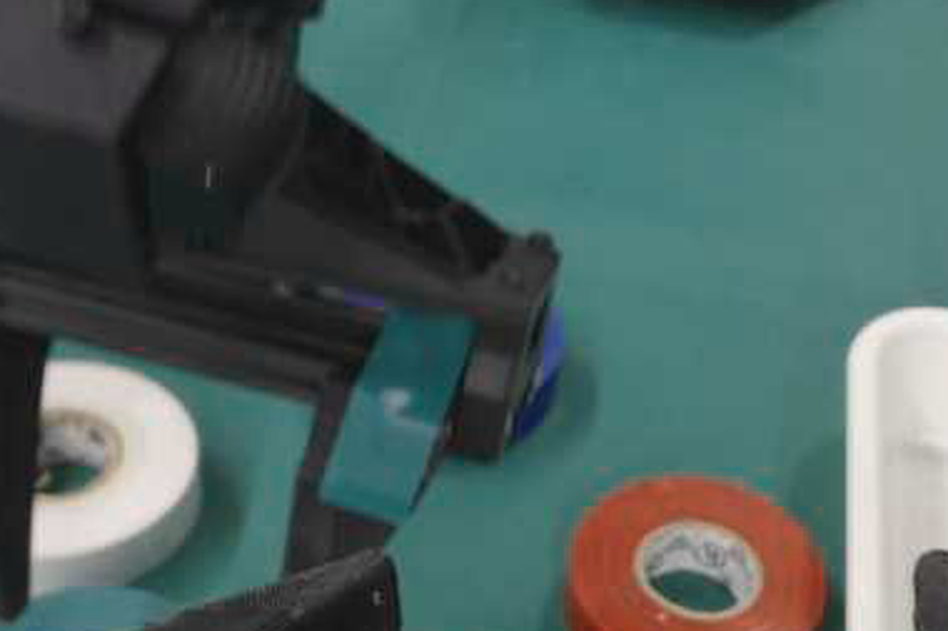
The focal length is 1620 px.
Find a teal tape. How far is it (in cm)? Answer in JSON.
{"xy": [390, 430], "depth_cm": 30.6}
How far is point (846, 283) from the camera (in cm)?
56.8
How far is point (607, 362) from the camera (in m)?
0.521
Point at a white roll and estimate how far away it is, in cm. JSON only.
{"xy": [118, 432], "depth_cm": 44.7}
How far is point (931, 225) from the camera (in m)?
0.599
